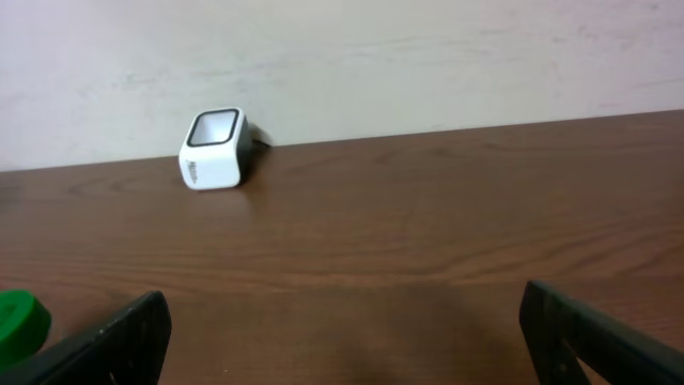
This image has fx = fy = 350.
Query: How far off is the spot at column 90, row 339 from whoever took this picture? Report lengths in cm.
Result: Close to 6.8 centimeters.
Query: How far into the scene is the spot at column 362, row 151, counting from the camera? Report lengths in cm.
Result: The camera is 54.8 centimeters from the spot at column 362, row 151.
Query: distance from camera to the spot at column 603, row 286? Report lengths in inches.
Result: That's 11.1 inches.
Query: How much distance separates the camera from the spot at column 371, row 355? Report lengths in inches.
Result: 10.2 inches.
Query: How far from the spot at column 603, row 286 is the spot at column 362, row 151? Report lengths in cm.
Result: roughly 35.0 centimeters
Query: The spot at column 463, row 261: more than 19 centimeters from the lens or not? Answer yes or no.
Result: yes
